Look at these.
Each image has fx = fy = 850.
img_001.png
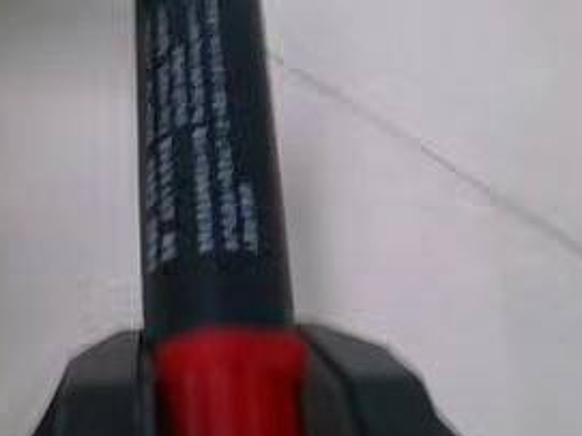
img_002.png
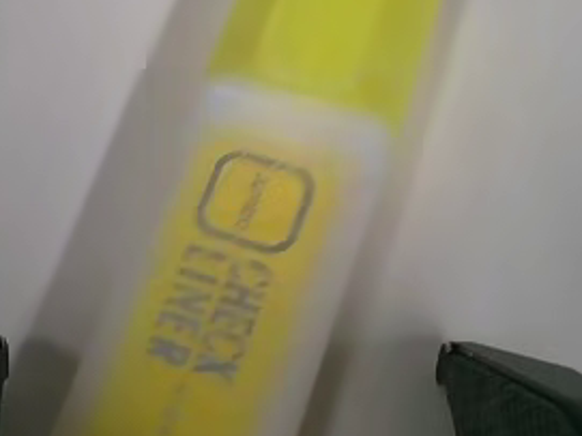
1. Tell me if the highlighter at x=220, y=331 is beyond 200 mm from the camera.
No.
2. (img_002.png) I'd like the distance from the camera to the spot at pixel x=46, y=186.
Close to 114 mm.
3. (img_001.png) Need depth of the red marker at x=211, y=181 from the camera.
About 97 mm.
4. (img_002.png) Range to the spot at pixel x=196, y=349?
About 86 mm from the camera.
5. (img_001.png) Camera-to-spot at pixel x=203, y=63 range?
104 mm, roughly.
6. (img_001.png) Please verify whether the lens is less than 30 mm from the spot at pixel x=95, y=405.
No.
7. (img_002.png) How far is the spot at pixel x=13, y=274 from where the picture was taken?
It's 109 mm away.
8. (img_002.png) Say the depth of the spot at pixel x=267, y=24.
Depth: 104 mm.
